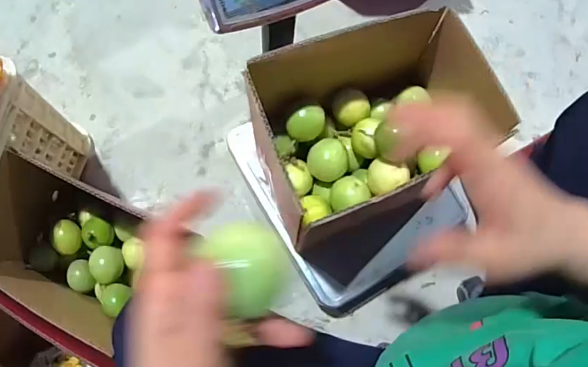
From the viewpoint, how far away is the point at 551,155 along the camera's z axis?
438mm

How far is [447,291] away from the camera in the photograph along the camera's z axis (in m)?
0.760

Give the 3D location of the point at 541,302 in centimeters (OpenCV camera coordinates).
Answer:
(22.3, 11.2, 34.2)

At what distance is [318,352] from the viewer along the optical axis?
0.418m

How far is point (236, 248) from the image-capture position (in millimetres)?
242

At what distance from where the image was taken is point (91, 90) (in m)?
0.841

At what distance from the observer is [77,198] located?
2.275 feet

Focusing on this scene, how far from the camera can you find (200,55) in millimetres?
867

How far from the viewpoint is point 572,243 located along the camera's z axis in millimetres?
228

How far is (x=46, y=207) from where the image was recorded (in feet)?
2.176

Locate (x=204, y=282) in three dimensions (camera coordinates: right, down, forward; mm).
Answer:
(-45, 50, 213)
